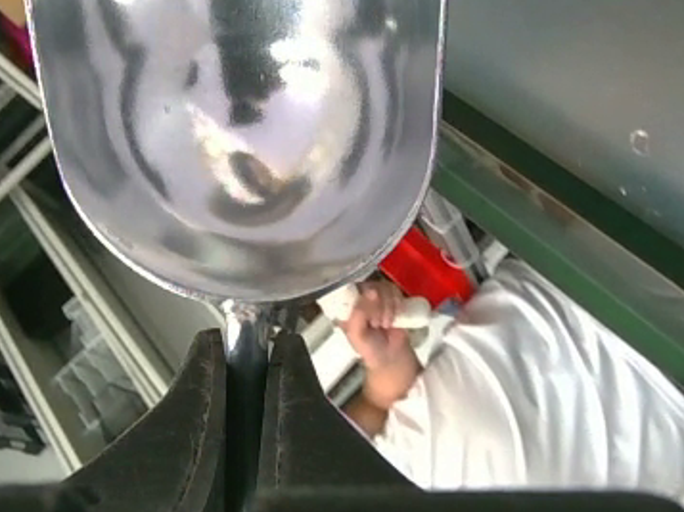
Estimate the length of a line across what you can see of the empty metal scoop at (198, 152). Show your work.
Real span ~ 5.7 cm
Opposite edges: (58, 152), (432, 152)
Span in the image = 432 - 58 = 374 px
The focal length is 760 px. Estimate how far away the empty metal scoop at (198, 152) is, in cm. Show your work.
Distance from the camera = focal length * real span / span in the image = 760 * 5.7 / 374 = 11.6 cm
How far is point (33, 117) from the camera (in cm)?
279.6
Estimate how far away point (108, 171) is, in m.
0.113
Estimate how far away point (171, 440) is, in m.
0.088
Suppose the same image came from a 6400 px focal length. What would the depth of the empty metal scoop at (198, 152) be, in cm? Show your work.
Distance from the camera = focal length * real span / span in the image = 6400 * 5.7 / 374 = 97.5 cm
